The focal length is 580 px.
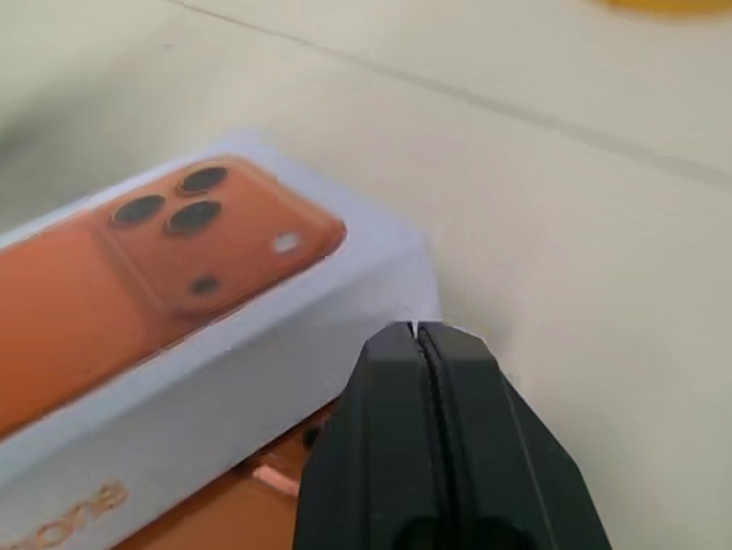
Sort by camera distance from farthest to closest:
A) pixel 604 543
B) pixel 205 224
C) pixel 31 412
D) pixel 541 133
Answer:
pixel 541 133
pixel 205 224
pixel 31 412
pixel 604 543

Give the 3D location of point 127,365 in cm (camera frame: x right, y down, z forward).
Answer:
(-4.2, 1.6, 10.0)

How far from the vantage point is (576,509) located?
60 millimetres

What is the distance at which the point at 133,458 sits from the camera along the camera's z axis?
96mm

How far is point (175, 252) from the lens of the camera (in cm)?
12.3

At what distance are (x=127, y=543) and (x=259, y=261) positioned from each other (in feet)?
0.190

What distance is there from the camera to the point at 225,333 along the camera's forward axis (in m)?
0.104

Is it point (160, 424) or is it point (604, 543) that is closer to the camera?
point (604, 543)

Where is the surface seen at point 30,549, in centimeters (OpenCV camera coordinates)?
(-5.5, 4.5, 9.2)

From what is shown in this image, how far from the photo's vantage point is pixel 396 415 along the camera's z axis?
0.218 feet

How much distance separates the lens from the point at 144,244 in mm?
128

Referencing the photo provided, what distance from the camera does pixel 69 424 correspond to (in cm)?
9.4

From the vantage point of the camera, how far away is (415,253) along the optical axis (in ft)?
0.393

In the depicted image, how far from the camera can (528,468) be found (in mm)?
62

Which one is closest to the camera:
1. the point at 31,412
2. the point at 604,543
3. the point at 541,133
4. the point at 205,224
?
the point at 604,543

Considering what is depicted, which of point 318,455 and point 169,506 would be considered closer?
point 318,455

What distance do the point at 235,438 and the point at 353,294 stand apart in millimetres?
35

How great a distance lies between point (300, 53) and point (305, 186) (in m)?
0.151

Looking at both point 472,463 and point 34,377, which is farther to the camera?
point 34,377

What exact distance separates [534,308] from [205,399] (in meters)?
0.101

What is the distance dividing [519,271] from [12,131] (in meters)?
0.214

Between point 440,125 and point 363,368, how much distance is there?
0.549 feet

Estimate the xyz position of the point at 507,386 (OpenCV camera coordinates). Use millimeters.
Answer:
(18, 14, 73)
